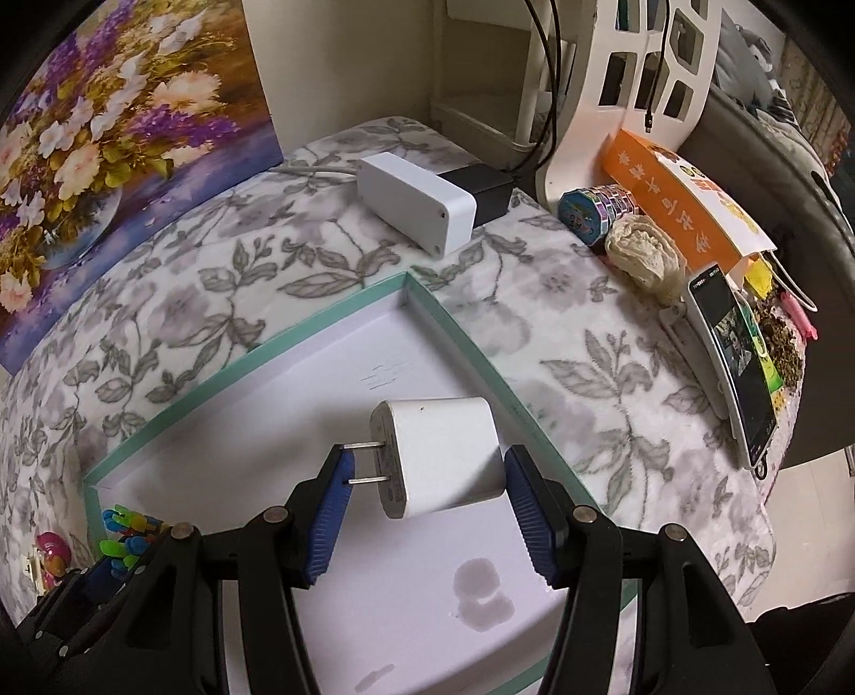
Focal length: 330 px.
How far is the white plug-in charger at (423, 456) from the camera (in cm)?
11.4
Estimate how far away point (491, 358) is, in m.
0.204
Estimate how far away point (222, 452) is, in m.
0.172
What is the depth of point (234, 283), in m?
0.232
